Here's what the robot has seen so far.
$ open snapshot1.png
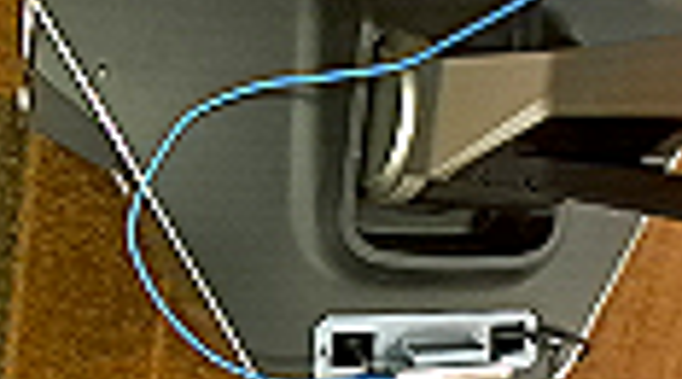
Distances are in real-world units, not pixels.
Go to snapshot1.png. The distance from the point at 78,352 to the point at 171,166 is 17.3 in.
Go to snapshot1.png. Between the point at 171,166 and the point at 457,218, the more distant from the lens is the point at 457,218.
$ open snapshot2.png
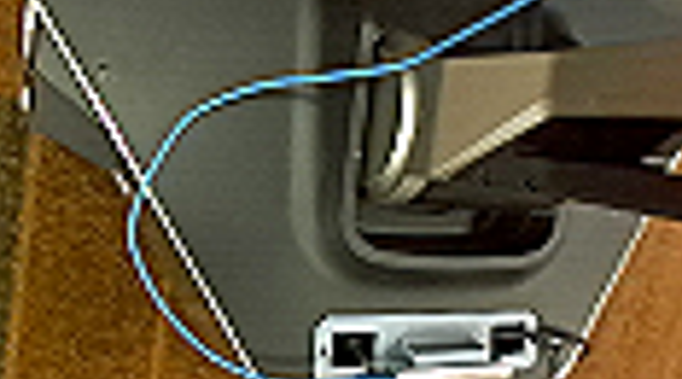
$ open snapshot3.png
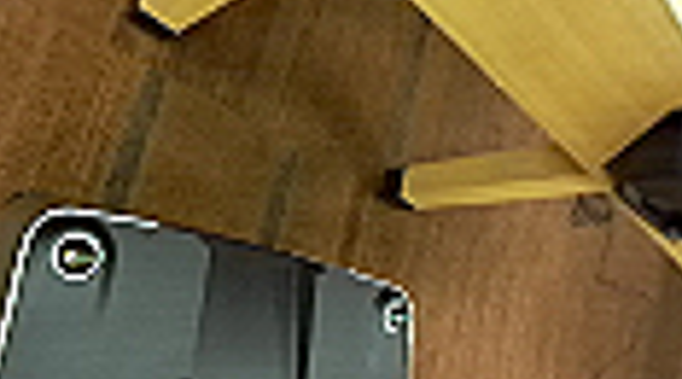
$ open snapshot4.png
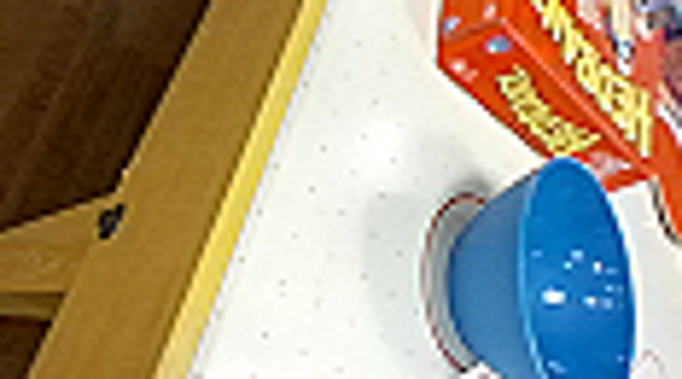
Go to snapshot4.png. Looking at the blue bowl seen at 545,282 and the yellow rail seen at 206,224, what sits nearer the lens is the yellow rail.
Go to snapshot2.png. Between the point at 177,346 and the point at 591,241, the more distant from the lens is the point at 177,346.
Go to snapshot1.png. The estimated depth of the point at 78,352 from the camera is 26.3 in.
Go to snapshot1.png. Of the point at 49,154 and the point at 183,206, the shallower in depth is the point at 183,206.
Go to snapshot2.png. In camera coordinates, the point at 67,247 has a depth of 25.5 in.
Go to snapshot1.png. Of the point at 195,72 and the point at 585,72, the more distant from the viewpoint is the point at 195,72.
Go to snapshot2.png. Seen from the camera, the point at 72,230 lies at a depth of 25.5 in.
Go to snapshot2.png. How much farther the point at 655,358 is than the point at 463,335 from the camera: 23.7 in.
